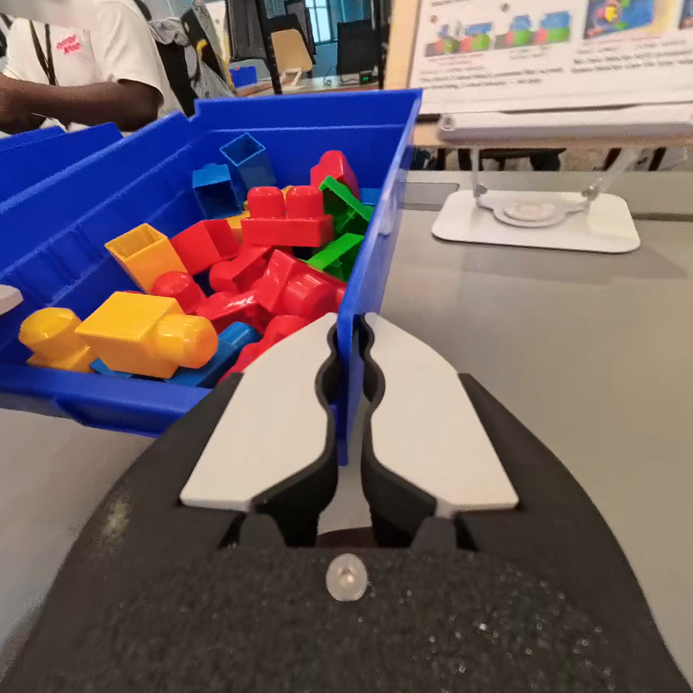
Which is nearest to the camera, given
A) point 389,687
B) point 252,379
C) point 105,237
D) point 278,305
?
point 389,687

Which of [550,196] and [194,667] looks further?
[550,196]

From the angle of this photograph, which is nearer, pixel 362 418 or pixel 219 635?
pixel 219 635

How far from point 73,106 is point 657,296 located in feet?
3.976

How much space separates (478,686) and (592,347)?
297 mm

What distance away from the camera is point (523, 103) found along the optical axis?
0.305 metres

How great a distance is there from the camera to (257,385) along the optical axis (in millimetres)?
91

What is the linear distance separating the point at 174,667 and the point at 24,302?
23.3 cm

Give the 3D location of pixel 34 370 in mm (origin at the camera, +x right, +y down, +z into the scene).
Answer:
(-150, 11, 167)

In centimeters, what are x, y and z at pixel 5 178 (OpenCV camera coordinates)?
(-57.4, -28.4, 57.9)

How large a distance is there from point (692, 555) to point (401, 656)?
0.215 meters

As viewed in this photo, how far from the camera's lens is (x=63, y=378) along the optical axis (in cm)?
16.1

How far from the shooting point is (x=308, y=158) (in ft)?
1.061

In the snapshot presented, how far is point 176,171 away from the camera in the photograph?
0.296 metres

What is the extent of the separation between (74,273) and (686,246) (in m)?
0.557

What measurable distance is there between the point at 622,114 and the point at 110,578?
40.4cm

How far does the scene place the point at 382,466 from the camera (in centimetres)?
7.0

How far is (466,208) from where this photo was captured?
481 mm

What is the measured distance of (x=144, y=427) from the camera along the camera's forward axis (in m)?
0.160

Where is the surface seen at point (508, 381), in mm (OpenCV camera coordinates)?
(124, 26, 257)

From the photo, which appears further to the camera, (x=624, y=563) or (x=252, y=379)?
(x=252, y=379)

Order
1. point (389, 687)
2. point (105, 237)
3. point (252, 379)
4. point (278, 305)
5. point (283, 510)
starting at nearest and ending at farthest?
1. point (389, 687)
2. point (283, 510)
3. point (252, 379)
4. point (278, 305)
5. point (105, 237)

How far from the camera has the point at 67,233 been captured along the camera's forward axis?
0.704ft
